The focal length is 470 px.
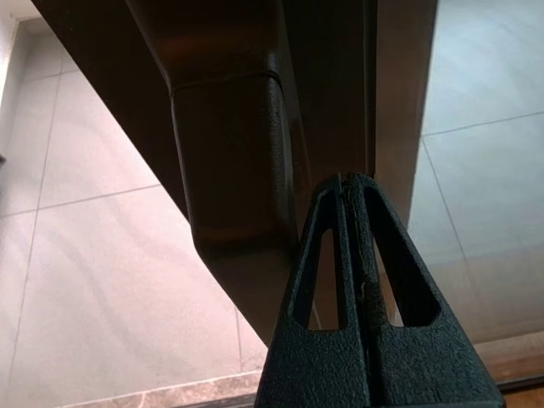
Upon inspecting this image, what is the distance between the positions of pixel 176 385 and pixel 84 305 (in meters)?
0.352

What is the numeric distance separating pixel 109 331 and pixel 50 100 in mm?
896

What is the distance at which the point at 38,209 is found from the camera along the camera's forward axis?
146.3cm

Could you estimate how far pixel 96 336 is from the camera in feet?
4.056

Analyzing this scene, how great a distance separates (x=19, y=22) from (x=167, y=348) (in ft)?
4.490

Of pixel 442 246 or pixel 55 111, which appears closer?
pixel 442 246

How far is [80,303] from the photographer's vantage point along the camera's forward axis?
50.79 inches

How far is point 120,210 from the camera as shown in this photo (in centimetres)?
141.2

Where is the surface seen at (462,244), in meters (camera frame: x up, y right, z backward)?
(-0.107, 0.502, -1.186)

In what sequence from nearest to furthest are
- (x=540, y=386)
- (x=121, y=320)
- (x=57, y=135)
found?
1. (x=540, y=386)
2. (x=121, y=320)
3. (x=57, y=135)

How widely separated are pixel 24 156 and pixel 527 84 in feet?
5.368

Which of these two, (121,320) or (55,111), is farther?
(55,111)

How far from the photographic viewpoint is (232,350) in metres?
1.159

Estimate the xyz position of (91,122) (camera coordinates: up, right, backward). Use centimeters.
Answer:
(27.4, -60.4, -160.2)

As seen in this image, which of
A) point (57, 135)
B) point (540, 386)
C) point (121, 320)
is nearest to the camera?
point (540, 386)

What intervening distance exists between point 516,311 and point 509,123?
1.884ft

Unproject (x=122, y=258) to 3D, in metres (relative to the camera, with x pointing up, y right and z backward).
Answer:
(-0.155, -0.418, -1.335)

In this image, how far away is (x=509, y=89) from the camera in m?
1.395

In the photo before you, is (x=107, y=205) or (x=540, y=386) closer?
(x=540, y=386)

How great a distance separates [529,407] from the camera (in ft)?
3.173

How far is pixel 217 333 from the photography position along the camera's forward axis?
1.186 m

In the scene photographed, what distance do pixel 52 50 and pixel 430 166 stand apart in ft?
4.760

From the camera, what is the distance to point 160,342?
3.932ft
